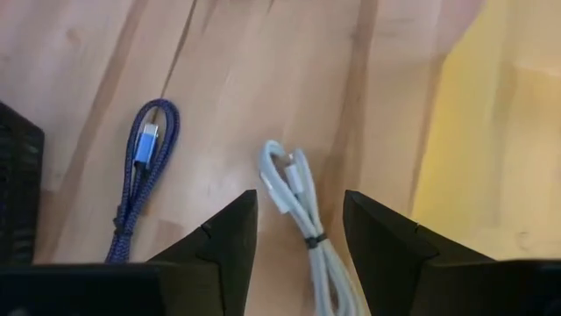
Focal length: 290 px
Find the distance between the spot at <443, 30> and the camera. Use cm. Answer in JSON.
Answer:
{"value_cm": 21}
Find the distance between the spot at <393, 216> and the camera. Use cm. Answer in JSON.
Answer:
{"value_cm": 8}
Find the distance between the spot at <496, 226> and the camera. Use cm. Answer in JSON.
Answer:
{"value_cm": 18}
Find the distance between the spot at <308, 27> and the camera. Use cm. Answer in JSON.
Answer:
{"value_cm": 21}
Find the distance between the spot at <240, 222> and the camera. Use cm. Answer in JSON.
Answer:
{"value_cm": 8}
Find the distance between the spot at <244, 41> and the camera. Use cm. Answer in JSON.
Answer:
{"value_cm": 20}
